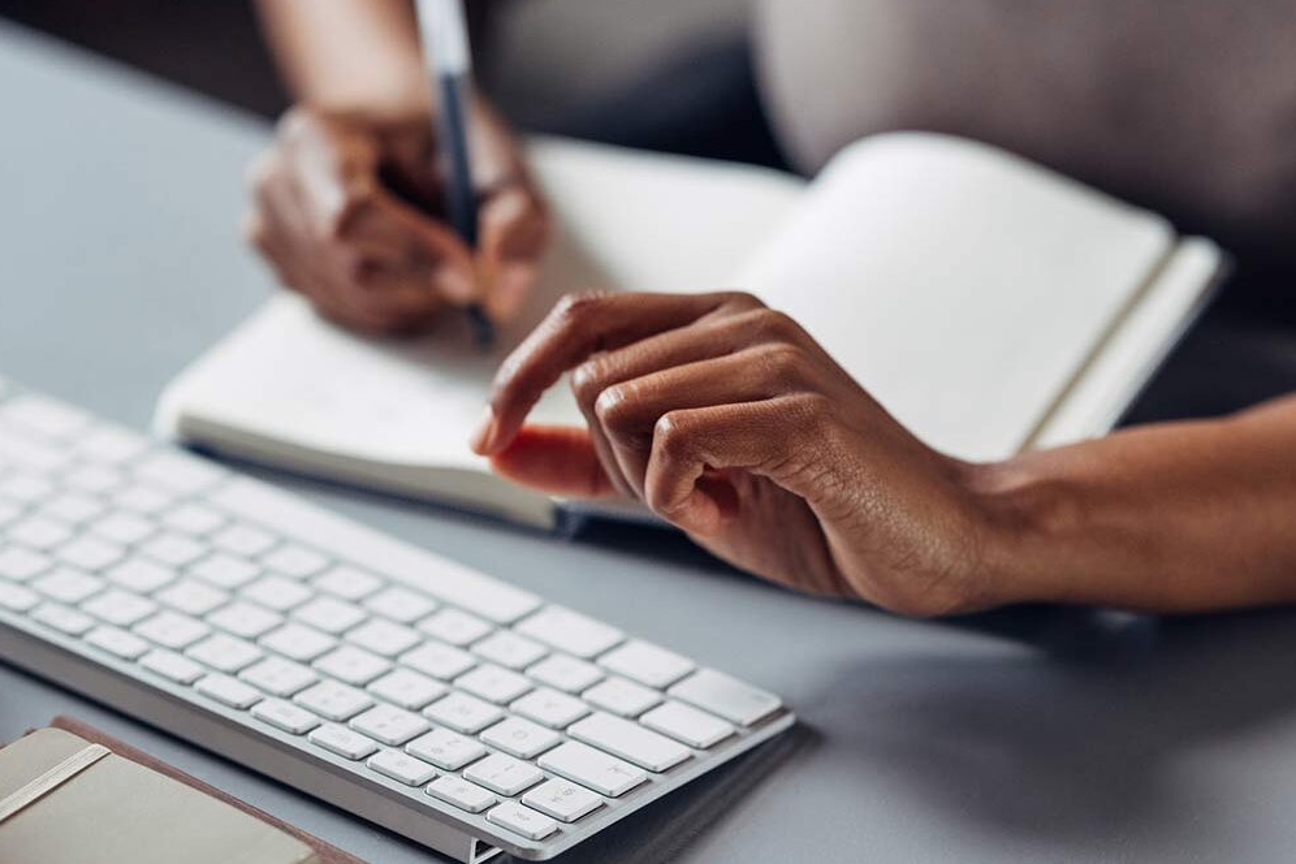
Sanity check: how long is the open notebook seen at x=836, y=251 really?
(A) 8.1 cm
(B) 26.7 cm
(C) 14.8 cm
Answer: B
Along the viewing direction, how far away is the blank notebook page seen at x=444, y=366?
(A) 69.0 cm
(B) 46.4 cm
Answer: A
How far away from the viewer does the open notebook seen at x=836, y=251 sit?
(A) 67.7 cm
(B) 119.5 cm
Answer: A
